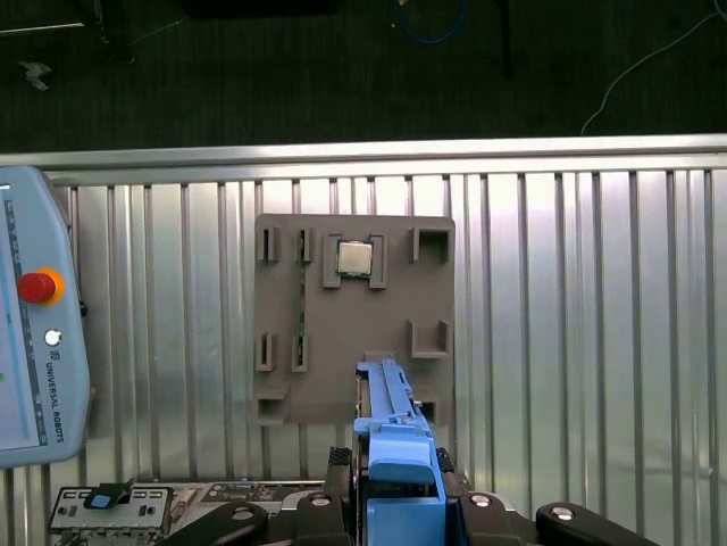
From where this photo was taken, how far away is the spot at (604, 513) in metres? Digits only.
0.478
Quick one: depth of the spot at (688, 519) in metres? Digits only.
0.476
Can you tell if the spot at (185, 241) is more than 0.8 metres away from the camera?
No.
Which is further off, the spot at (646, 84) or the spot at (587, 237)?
spot at (646, 84)
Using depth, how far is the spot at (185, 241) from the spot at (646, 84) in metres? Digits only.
1.417
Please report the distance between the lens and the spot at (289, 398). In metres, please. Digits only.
0.461
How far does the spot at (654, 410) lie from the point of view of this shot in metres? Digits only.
0.476
